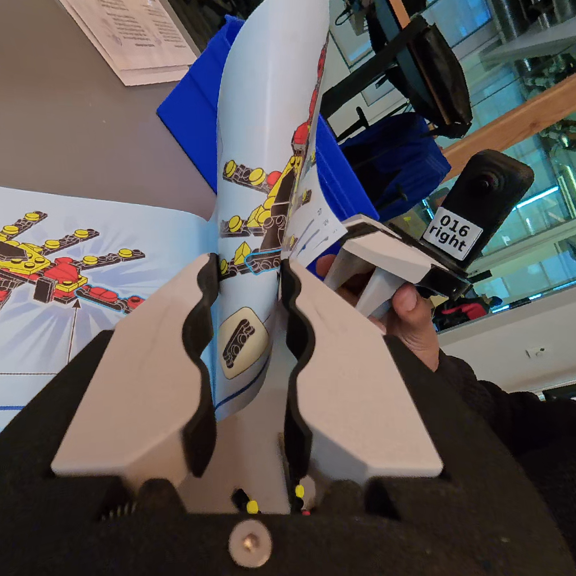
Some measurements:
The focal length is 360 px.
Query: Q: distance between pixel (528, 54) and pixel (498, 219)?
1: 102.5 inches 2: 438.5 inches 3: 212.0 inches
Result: 3
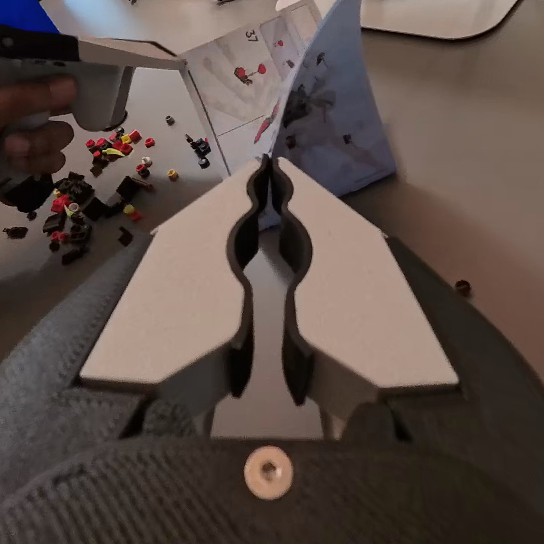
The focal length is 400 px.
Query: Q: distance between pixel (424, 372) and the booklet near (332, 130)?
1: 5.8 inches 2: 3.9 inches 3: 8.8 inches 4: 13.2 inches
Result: 1
